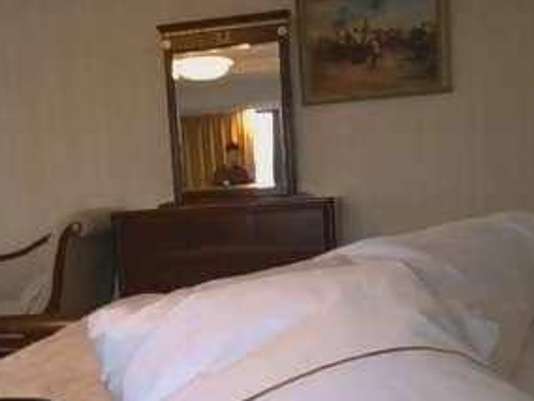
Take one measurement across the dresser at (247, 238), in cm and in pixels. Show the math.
Actual size ≈ 109.6 cm
Endpoints: (117, 253), (336, 229)
Apparent size = √((336 - 117)² + (253 - 229)²) = 220 px
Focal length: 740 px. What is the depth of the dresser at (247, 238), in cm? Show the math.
Depth = focal length × actual size / apparent size = 740 × 109.6 / 220 = 368.7 cm
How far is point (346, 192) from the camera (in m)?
3.873
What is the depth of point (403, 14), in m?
3.705
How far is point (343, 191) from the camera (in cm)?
387.6
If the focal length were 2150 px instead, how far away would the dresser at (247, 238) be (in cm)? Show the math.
Depth = focal length × actual size / apparent size = 2150 × 109.6 / 220 = 1071.1 cm
